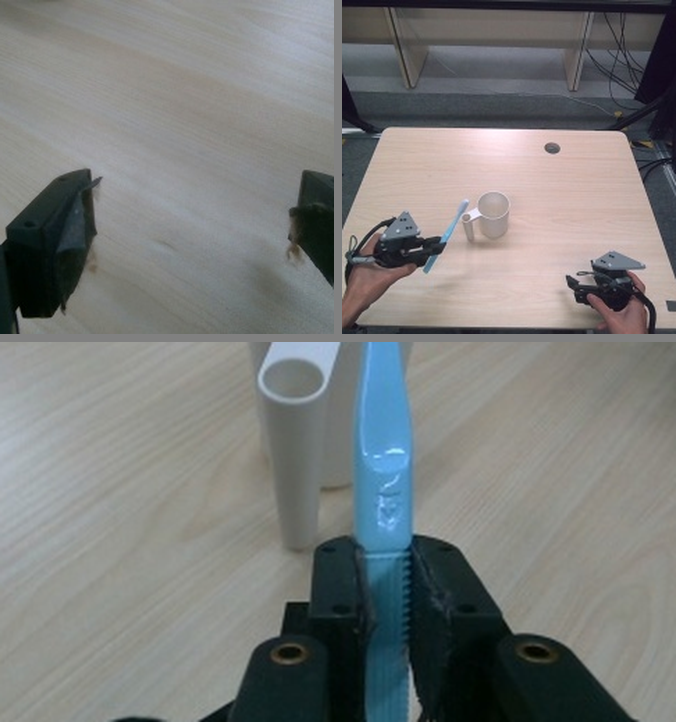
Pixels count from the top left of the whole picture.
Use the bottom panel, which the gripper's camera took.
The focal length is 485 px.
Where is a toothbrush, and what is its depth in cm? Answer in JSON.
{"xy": [383, 441], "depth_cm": 9.3}
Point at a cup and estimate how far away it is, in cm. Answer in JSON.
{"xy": [327, 385], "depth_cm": 14.9}
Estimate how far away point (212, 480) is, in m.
0.252
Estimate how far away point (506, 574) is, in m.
0.233
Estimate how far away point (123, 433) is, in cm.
26.6
